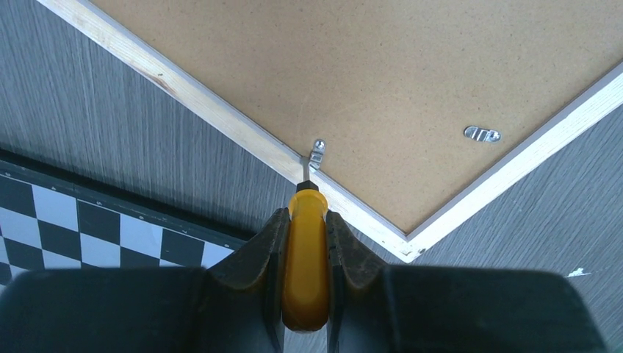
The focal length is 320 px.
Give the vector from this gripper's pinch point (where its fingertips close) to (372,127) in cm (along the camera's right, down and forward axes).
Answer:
(4.2, -5.1, 5.5)

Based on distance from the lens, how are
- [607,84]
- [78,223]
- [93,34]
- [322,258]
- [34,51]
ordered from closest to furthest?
[322,258] → [607,84] → [93,34] → [34,51] → [78,223]

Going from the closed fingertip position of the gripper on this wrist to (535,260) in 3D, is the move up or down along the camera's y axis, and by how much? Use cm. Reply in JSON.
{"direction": "down", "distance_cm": 4.7}

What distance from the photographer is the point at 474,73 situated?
0.592ft

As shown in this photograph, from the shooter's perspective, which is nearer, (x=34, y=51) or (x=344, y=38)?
(x=344, y=38)

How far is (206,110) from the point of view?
20.3cm

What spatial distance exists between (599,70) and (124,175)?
32.6cm

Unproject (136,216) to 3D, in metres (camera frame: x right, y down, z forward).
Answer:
(-0.138, 0.030, 0.249)

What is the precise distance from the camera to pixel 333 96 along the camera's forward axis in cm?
19.8

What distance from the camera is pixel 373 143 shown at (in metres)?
0.210

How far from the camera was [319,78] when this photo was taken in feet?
0.634

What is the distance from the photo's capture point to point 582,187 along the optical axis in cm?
21.4

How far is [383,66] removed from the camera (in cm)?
18.5

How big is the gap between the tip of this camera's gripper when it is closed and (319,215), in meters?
0.024

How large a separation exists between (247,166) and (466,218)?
6.26 inches

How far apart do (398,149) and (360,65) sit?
60 millimetres

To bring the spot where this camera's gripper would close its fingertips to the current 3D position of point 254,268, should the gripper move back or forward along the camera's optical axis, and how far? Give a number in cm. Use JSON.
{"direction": "back", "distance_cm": 7.1}

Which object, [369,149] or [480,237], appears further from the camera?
[480,237]

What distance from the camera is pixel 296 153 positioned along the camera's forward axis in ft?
0.721

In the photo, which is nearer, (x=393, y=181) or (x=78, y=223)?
(x=393, y=181)

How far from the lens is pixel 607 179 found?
0.209 metres

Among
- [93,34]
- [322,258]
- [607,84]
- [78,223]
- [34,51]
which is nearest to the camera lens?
[322,258]

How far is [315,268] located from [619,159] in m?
0.234

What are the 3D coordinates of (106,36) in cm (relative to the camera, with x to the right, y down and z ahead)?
(-12.3, -8.5, 18.8)

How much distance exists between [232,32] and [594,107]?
208mm

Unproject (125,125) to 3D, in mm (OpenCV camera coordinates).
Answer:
(-139, -40, 236)

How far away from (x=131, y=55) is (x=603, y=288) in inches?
15.09
